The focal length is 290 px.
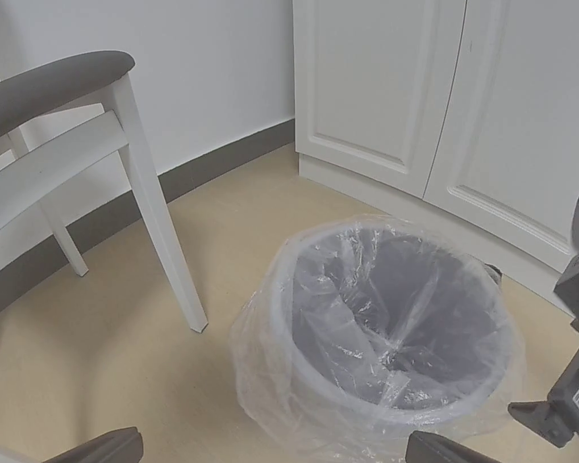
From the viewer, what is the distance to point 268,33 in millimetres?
894

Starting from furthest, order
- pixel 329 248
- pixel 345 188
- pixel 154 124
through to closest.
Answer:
pixel 345 188, pixel 154 124, pixel 329 248

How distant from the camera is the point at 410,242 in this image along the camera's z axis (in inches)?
12.20

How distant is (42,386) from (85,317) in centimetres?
16.9

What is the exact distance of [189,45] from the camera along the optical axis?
2.353 ft

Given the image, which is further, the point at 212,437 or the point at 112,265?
the point at 112,265

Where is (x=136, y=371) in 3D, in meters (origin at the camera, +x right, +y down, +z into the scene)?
(-0.266, 0.234, 0.428)

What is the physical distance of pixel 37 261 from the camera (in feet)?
1.890

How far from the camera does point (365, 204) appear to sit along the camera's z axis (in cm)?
83.6

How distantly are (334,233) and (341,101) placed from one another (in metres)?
0.517

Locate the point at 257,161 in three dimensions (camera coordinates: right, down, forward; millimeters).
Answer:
(-115, -257, 1069)

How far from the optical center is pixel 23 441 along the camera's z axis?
0.975 feet

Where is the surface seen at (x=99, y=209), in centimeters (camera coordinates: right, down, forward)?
(-48.9, -7.5, 68.6)

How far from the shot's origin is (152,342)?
477mm

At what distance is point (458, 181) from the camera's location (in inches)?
23.89

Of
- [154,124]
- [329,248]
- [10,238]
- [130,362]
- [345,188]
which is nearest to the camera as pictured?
[329,248]

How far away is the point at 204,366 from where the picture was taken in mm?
442

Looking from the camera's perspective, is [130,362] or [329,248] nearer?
[329,248]

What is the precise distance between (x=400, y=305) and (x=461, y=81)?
47.0cm

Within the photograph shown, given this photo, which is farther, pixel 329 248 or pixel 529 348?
pixel 529 348

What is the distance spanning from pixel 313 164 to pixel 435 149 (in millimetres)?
378

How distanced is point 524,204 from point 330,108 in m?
0.500

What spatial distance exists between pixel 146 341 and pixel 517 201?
2.578 ft
